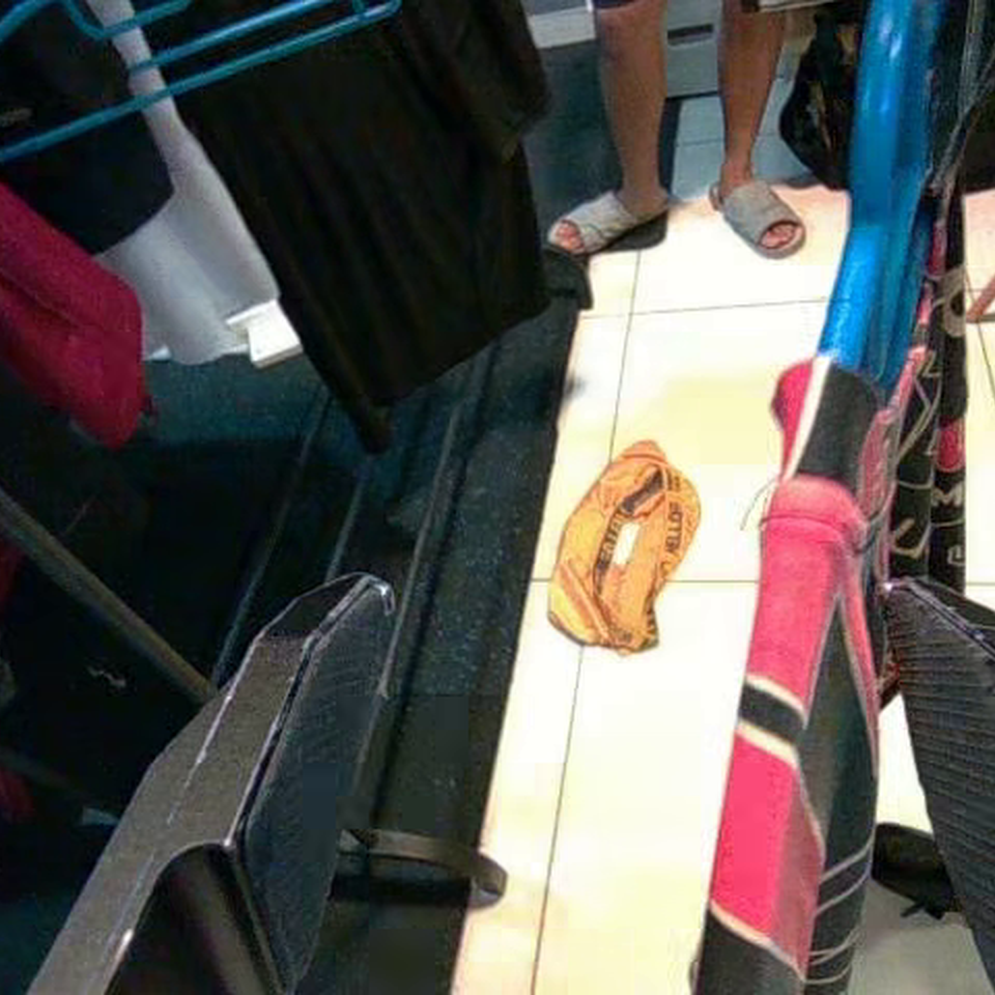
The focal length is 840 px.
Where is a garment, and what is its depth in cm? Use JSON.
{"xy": [631, 533], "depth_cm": 114.7}
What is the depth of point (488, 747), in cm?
100.5
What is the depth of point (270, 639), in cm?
9.2
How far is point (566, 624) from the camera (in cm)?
107.5
